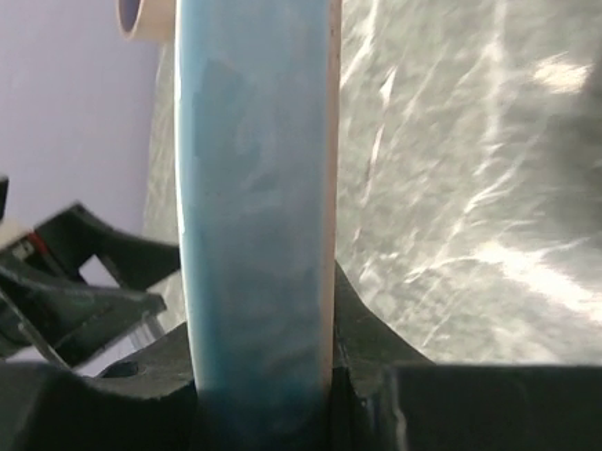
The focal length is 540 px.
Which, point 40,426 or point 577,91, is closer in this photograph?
point 40,426

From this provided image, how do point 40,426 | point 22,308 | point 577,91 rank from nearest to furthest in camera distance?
point 40,426 < point 577,91 < point 22,308

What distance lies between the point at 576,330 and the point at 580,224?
51mm

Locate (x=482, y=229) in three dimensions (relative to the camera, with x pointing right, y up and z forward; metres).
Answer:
(0.102, -0.002, 0.301)

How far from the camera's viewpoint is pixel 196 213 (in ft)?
0.206

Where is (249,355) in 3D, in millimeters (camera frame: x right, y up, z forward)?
(-6, -16, 67)

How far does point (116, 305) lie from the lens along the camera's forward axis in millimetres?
390

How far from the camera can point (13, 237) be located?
43.1 centimetres

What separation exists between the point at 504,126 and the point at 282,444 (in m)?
0.255

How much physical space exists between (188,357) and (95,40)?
2.540 ft

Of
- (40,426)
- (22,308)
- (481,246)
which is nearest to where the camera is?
(40,426)

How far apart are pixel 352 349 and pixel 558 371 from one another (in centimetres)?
5.3

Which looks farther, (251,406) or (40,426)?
(251,406)

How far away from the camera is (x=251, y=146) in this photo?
0.203 feet

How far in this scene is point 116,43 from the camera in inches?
30.12

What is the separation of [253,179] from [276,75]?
12mm

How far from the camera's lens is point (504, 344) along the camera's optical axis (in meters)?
0.293

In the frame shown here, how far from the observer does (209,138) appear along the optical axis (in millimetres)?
61

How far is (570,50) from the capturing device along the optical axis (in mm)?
251

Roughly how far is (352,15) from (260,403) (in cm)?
37.0

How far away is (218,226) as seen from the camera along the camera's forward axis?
6.3 cm

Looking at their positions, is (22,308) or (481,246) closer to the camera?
(481,246)

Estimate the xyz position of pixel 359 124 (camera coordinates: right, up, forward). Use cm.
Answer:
(4.3, 7.3, 39.0)
